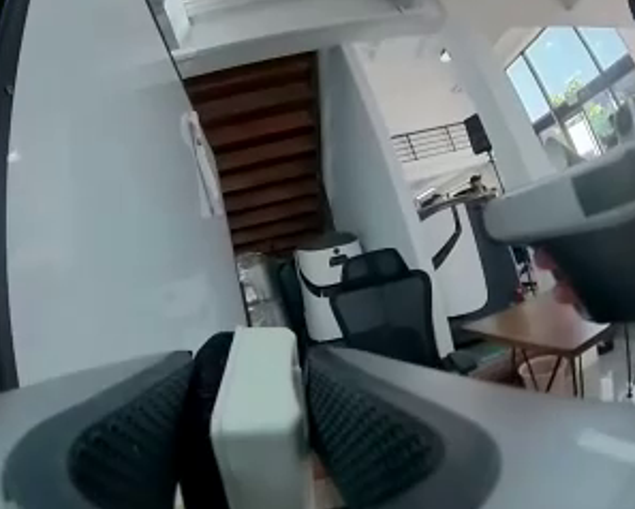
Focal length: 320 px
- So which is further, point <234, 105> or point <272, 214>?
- point <272, 214>
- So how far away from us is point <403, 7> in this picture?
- 1.9 meters
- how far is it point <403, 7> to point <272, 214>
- 2.2 meters
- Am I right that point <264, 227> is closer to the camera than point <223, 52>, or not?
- no
